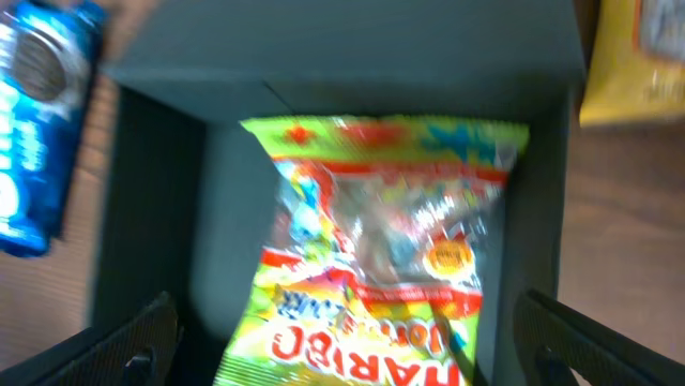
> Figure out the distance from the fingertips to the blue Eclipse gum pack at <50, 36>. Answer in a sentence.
The separation between the fingertips and the blue Eclipse gum pack at <50, 36> measures 27.1 centimeters.
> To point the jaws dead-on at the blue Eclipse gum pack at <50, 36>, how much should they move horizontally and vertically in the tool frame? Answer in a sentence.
The in-plane displacement from the gripper axis to the blue Eclipse gum pack at <50, 36> amounts to 19.3 centimeters to the left and 7.0 centimeters up.
